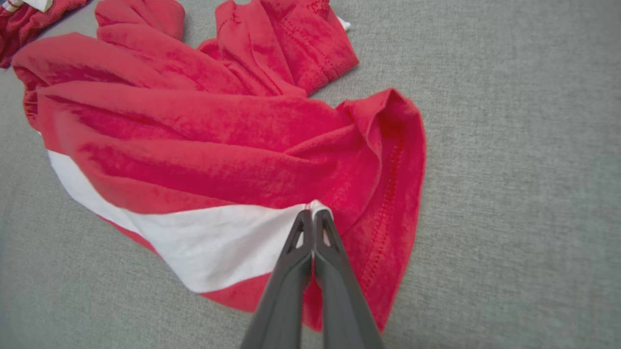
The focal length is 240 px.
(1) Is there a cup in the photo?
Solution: No, none in view
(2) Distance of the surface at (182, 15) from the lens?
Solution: 20.5 centimetres
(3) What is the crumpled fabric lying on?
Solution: A plain grey surface
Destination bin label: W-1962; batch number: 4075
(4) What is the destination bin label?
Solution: The destination bin label is W-1962.
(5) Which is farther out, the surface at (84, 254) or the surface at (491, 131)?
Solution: the surface at (84, 254)
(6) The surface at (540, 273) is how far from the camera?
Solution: 8.6 centimetres
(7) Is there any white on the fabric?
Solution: Yes, part of the fabric is white.
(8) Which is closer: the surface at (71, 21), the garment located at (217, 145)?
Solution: the garment located at (217, 145)
